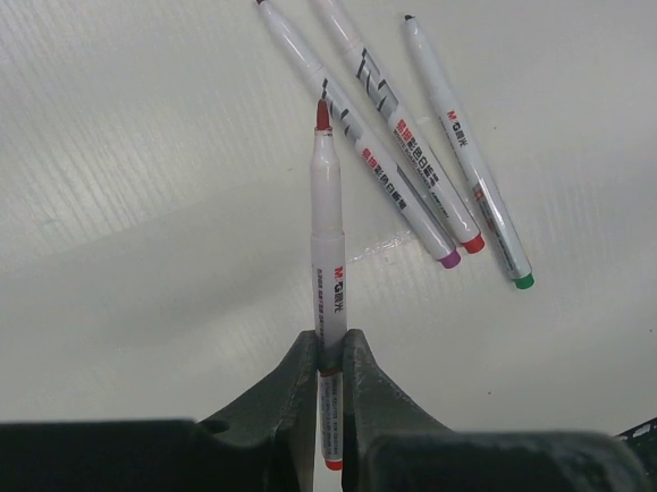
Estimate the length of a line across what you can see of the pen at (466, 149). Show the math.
Real span ≈ 12.8 cm
Endpoints: (407, 15), (527, 287)
Span in pixels = √((527 - 407)² + (287 - 15)²) = 297 px
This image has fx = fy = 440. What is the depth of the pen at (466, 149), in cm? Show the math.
Depth = focal length × real span / span in pixels = 440 × 12.8 / 297 = 19.0 cm
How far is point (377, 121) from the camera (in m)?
0.176
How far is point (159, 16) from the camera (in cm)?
15.2
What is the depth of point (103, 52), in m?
0.152
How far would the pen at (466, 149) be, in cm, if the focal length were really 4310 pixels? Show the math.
Depth = focal length × real span / span in pixels = 4310 × 12.8 / 297 = 185.8 cm
